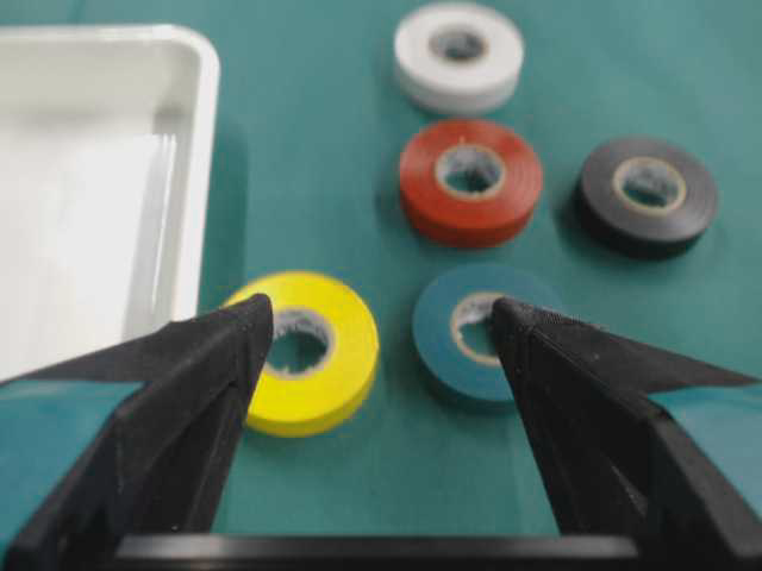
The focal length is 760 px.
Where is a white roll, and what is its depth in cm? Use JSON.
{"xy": [458, 52], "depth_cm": 44.8}
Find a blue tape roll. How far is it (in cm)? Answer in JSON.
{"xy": [472, 380], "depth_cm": 32.2}
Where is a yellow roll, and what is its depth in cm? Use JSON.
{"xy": [305, 403], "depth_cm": 31.3}
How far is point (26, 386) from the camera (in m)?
0.10
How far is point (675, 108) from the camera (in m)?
0.44
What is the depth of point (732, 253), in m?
0.39
